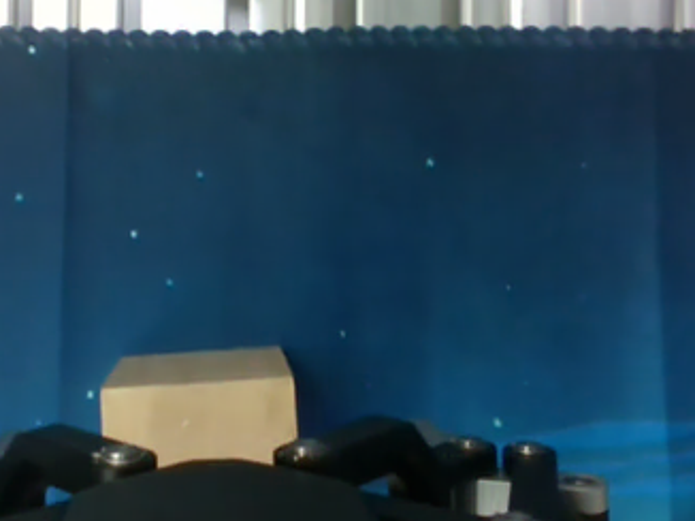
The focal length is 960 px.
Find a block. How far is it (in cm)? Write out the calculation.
Location: (195, 404)
Opposite edges: (101, 409), (295, 404)
Span in pixels = √((295 − 101)² + (409 − 404)²) = 194 px
Actual span ≈ 5.8 cm
Depth = focal length × actual span / span in pixels = 960 × 5.8 / 194 = 28.7 cm
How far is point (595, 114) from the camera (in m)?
0.354
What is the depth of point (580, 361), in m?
0.349
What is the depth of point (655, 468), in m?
0.347
